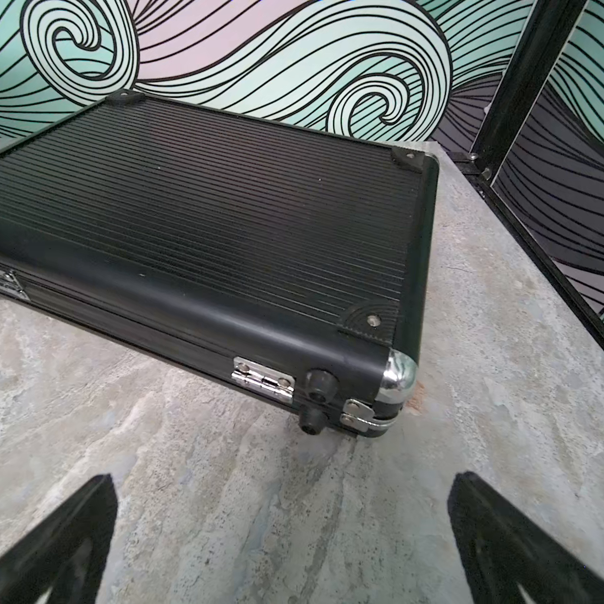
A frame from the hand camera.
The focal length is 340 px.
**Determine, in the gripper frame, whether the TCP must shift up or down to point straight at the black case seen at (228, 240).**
up

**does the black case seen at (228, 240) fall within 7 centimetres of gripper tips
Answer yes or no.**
no

